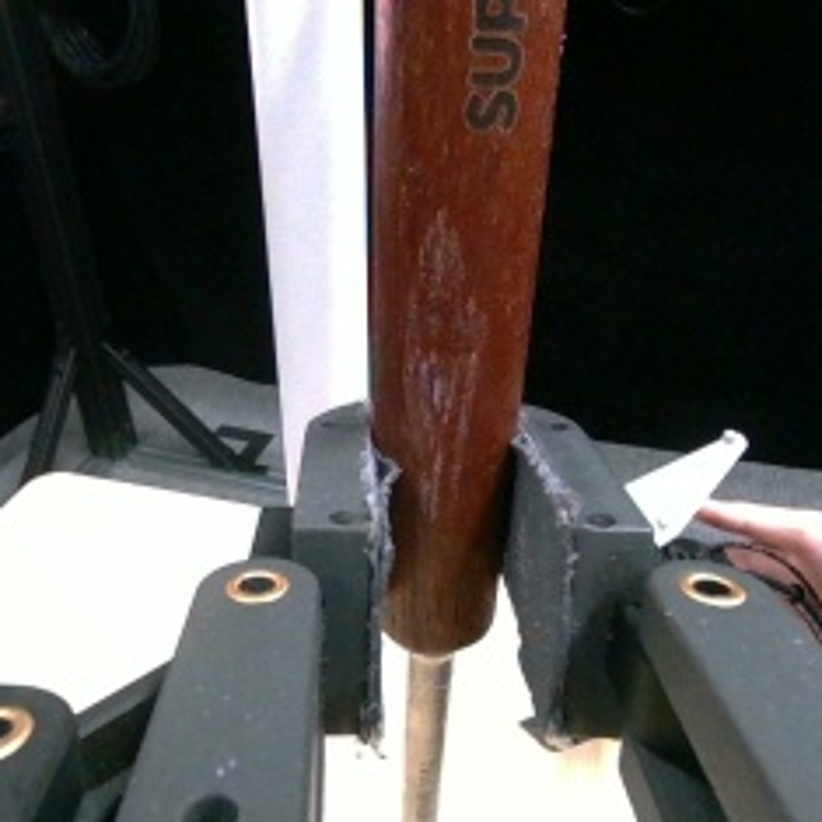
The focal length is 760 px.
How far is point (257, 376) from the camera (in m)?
1.640
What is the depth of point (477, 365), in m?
0.086
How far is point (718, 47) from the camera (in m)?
1.011
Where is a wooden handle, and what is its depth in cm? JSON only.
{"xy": [466, 50], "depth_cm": 7.2}
